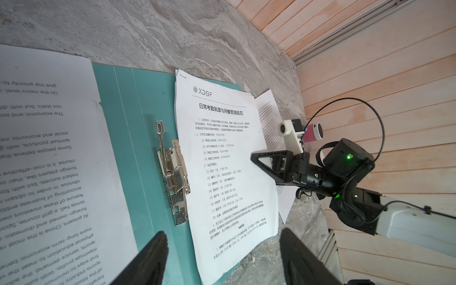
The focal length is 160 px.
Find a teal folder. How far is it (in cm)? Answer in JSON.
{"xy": [136, 92], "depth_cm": 20.9}
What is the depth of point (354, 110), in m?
0.634
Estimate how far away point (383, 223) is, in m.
0.299
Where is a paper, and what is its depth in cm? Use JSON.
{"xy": [231, 199], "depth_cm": 29.1}
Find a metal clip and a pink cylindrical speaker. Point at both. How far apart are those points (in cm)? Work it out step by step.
Metal clip: at (173, 168), depth ≈ 21.6 cm
Pink cylindrical speaker: at (312, 135), depth ≈ 59.7 cm
Difference in the image plane ≈ 40.9 cm
Depth difference = 59.7 - 21.6 = 38.1 cm
Total distance = √(difference in the image plane² + depth difference²) = √(40.9² + 38.1²) = 55.9 cm
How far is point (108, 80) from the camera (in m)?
0.188
